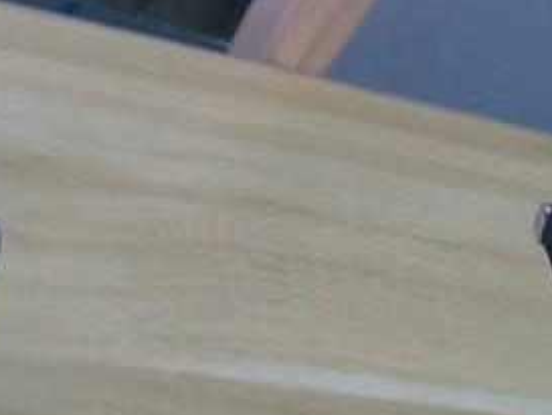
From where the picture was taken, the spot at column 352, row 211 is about 8.7 inches away.
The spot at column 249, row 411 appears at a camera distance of 6.9 inches.
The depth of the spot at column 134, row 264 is 7.5 inches.
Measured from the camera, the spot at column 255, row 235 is 8.1 inches away.
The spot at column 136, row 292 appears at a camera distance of 7.3 inches.
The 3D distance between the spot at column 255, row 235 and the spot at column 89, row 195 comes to 1.7 inches.
